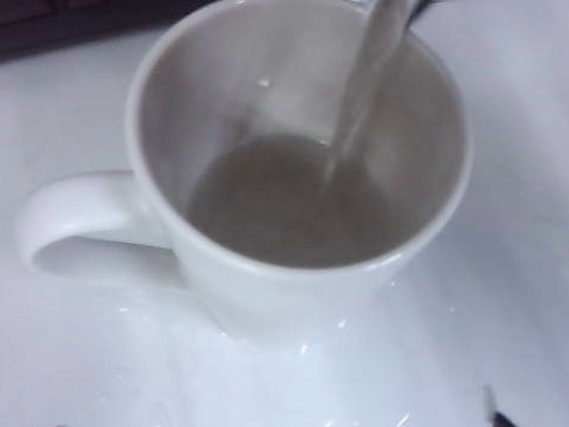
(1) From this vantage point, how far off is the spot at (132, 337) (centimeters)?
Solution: 23.1 cm
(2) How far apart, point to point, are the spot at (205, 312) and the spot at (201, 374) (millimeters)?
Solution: 26 mm
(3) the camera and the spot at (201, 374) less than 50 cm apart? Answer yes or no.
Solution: Yes
